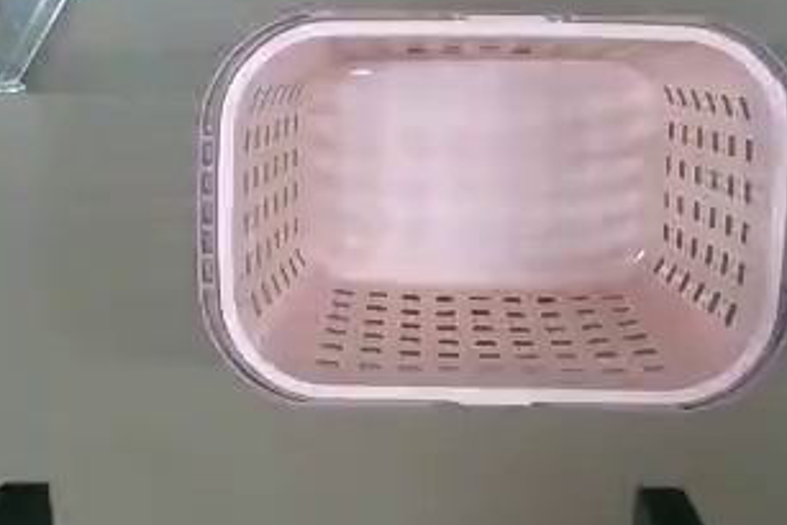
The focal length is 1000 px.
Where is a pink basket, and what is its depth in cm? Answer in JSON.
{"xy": [475, 211], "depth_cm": 66.6}
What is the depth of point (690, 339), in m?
0.551
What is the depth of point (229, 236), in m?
0.498
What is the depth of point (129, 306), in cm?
68.4
